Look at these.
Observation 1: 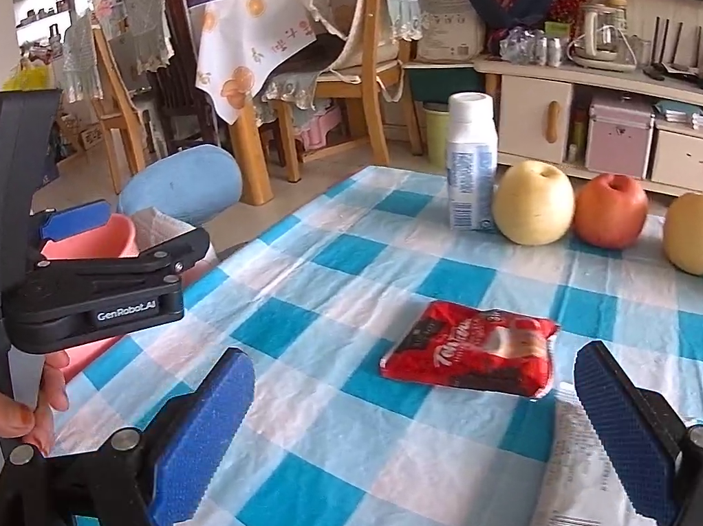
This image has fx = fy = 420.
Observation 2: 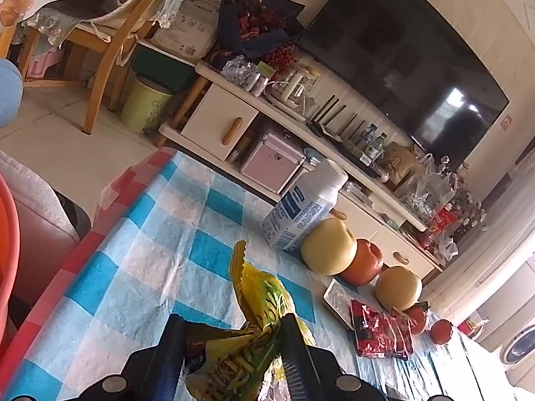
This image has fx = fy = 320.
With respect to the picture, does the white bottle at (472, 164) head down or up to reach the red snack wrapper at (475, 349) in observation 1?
Down.
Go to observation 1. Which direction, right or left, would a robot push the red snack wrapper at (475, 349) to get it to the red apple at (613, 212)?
Right.
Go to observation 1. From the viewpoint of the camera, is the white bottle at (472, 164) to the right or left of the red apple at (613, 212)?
Left.
